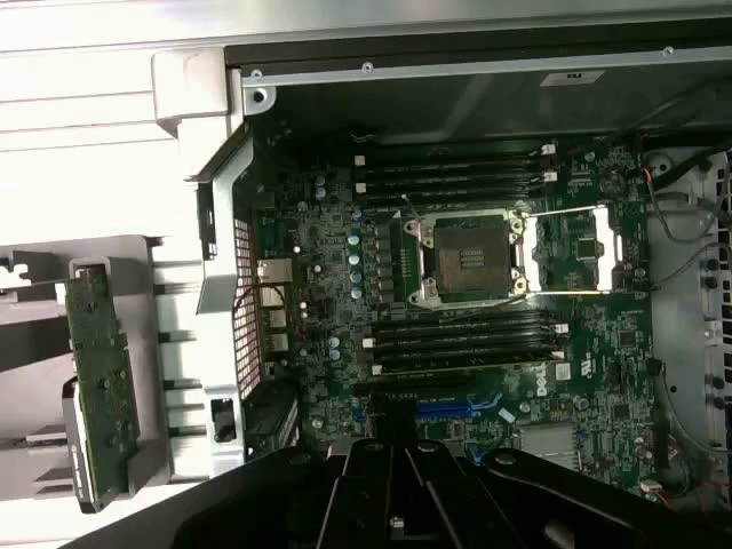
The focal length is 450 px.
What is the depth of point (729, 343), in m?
0.360
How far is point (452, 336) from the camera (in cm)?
35.1
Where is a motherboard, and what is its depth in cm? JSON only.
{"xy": [461, 283], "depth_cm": 35.1}
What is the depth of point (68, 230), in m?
0.365
